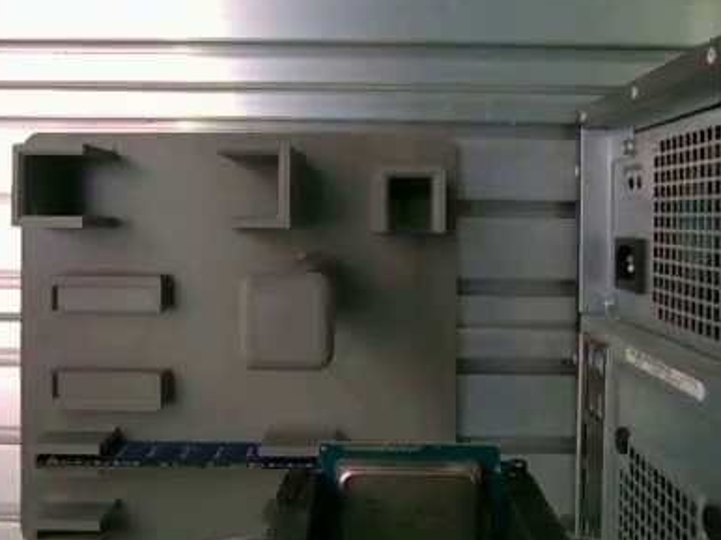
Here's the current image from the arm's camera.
Can you estimate how wide the square seat at [286, 318] actually is? Tell me briefly.
I'd estimate 3 cm.
Depth check: which is nearer the camera, the cpu at [406, 535] or the long narrow stick at [172, 454]? Tell me briefly.
The cpu.
Where along the depth axis is the square seat at [286, 318], counting from the camera? Tell me briefly.
23 cm or so.
